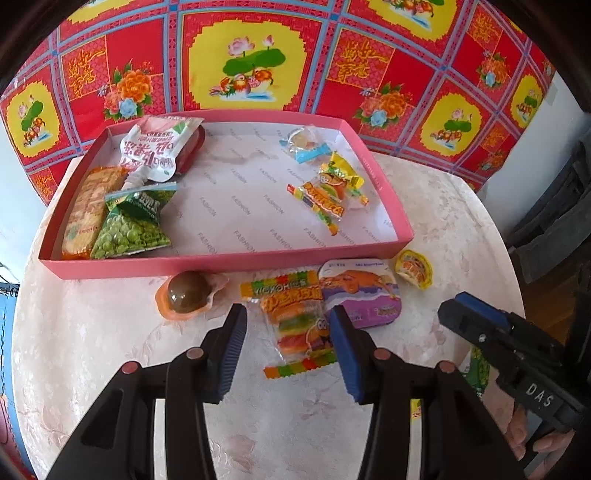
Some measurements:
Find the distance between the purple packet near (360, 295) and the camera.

The camera sees the purple packet near (360, 295) at a depth of 5.3 inches.

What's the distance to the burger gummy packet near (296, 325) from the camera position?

The depth at the burger gummy packet near (296, 325) is 4.5 inches.

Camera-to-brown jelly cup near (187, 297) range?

In this image, the depth of the brown jelly cup near (187, 297) is roughly 4.6 inches.

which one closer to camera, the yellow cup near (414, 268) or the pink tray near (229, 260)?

Of the yellow cup near (414, 268) and the pink tray near (229, 260), the shallower in depth is the pink tray.

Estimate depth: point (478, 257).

Point (478, 257) is at a depth of 8.1 inches.

